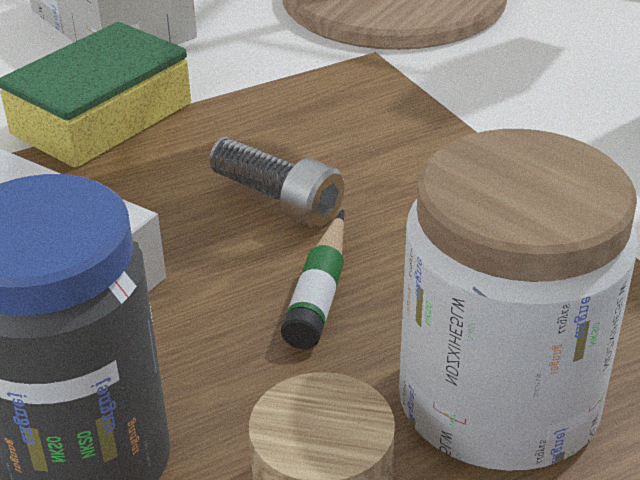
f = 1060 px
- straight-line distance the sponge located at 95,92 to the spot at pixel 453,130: 196 mm
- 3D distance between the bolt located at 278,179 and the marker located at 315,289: 81 mm
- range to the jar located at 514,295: 345 mm
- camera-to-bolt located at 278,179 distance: 519 mm
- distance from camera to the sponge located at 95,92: 559 mm
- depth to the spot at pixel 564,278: 342 mm
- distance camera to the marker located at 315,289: 460 mm
